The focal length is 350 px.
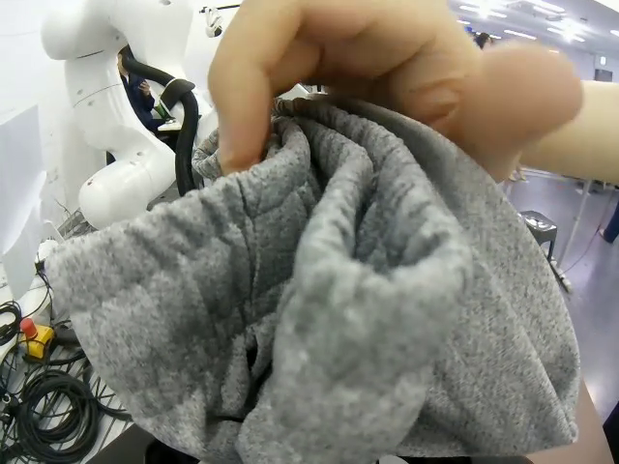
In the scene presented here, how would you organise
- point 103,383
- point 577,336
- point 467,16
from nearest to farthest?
point 103,383
point 577,336
point 467,16

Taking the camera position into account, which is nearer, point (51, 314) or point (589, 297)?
point (51, 314)

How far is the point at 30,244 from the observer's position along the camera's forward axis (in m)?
0.647

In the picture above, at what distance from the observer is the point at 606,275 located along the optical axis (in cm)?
194.4

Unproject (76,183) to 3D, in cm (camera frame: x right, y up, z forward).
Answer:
(-216.6, 54.0, 271.9)

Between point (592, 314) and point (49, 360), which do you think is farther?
point (592, 314)

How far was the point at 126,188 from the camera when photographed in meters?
0.570

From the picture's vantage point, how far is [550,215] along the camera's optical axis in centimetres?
272.5

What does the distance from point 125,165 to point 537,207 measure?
338.6cm

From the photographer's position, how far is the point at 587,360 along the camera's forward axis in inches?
53.85

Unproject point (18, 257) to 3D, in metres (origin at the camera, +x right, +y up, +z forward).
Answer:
(-0.633, -0.035, 0.571)

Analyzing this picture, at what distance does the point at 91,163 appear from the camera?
2.939 metres

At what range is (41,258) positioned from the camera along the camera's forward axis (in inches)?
31.71

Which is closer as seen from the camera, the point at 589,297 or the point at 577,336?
the point at 577,336

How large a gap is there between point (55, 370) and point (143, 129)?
1.886 feet

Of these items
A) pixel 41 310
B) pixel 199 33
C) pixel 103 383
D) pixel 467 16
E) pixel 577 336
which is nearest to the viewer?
pixel 103 383

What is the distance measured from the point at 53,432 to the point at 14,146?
0.667 meters

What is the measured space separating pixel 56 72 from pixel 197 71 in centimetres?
141.6

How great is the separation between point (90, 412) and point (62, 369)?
0.166 metres

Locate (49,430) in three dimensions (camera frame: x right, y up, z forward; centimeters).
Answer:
(-51.2, -37.3, 47.5)

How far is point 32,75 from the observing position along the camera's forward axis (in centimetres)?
191.5

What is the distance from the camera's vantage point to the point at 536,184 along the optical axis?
3.379 meters

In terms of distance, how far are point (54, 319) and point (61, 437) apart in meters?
0.371
